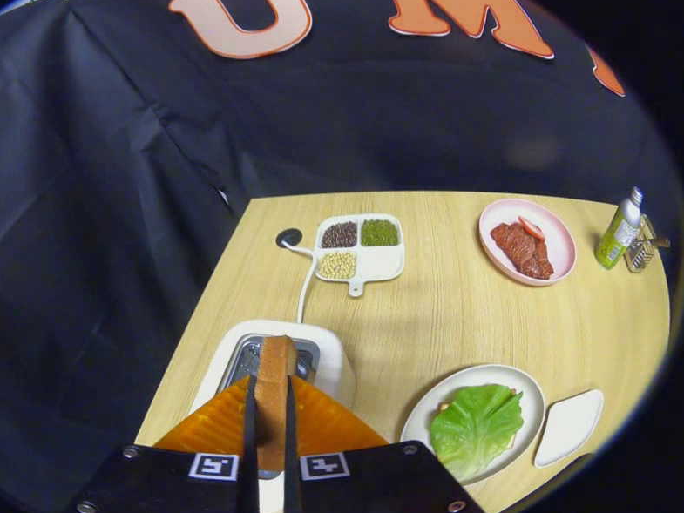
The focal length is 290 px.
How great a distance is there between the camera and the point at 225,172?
30.84 inches

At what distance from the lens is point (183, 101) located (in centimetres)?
57.6

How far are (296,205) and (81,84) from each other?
2.382ft

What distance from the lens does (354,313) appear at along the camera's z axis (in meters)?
0.436

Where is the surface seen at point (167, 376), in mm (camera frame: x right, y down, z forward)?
(-289, 244, 386)

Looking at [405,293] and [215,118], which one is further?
[215,118]

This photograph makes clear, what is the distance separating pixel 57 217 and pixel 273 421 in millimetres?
741

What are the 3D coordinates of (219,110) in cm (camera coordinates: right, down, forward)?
(-30.0, -45.9, 62.1)

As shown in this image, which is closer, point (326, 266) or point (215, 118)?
point (326, 266)

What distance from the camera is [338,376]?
209mm

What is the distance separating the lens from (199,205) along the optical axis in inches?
31.29

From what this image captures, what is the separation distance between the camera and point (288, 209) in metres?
0.642

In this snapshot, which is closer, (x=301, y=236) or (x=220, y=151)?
(x=301, y=236)

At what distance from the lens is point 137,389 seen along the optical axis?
1.993 feet

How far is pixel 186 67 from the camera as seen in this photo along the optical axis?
18.98 inches

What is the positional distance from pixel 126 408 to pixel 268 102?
1.068m

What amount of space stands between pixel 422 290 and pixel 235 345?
1.005 ft

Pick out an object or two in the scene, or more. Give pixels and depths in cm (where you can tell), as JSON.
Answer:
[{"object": "small empty white tray", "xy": [569, 426]}, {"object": "small wire holder", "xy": [640, 252]}, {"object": "white toaster", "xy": [327, 356], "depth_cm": 22.1}, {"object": "cream plate", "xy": [513, 378]}, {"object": "leafy greens", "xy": [475, 428], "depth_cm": 25.7}, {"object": "wooden table", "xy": [447, 323], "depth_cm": 39.8}]
